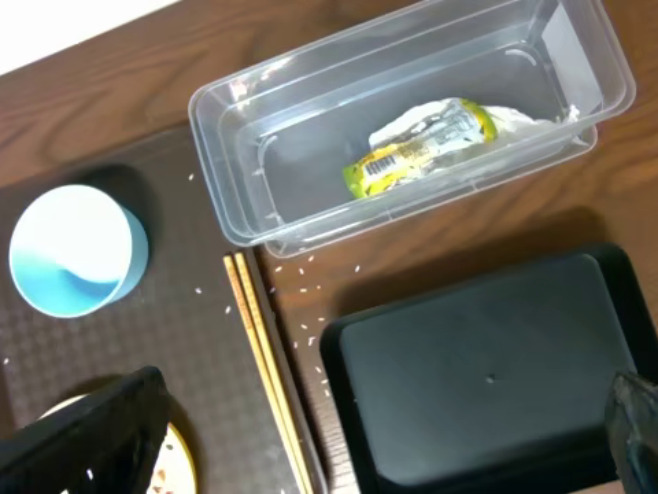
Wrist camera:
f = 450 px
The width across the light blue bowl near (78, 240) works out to 122 mm.
